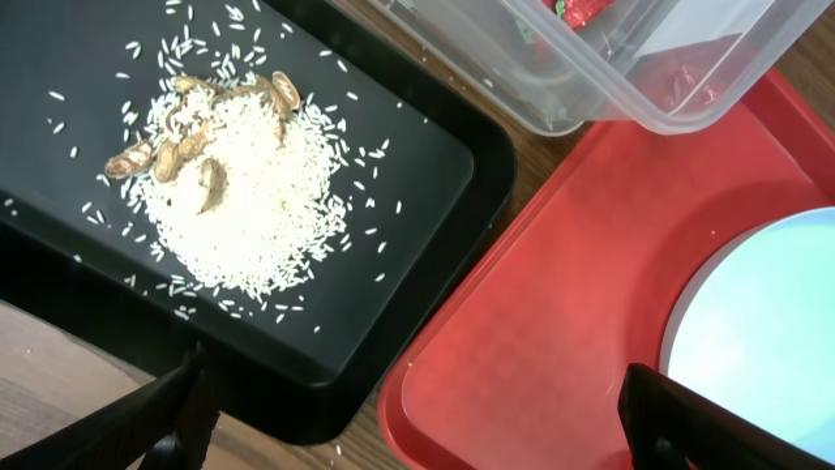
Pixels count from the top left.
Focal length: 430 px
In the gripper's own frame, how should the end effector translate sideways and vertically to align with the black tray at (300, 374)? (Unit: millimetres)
Aligning the claw with the black tray at (300, 374) in gripper coordinates takes 68 mm to the left and 107 mm down.
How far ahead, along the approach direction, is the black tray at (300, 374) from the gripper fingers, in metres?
It's 0.114 m.
